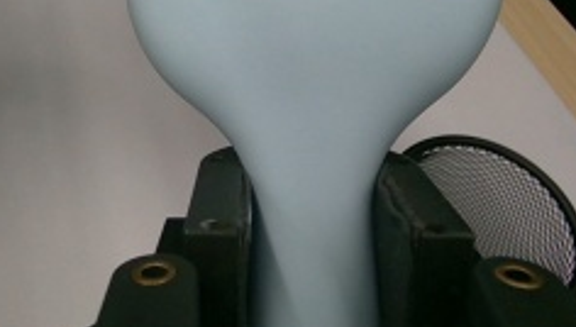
Operator: what's the gap in depth from the spot at (1, 323) to the spot at (474, 69)
Give it in m. Reply in plain English.
Robot: I'd say 0.161 m.
Operator: what's the gap in depth from the spot at (413, 303) to the spot at (106, 79)
Give it in m. Reply in plain English.
Robot: I'd say 0.281 m.
Operator: what's the gap in depth from the spot at (445, 323) to the spot at (76, 303)
Give it in m. Reply in plain English.
Robot: I'd say 0.200 m.
Operator: Camera-to-spot at (452, 186) range (m)? Reply in plain English.
Robot: Depth: 0.272 m.
Operator: So how far is the spot at (474, 69) from the spot at (106, 79) (m)? Reply in plain English.
Robot: Just about 0.281 m.
Operator: I'd like to know the distance between the spot at (452, 186) and the spot at (445, 323). Give it in m. Reply in plain English.
Robot: My estimate is 0.203 m.
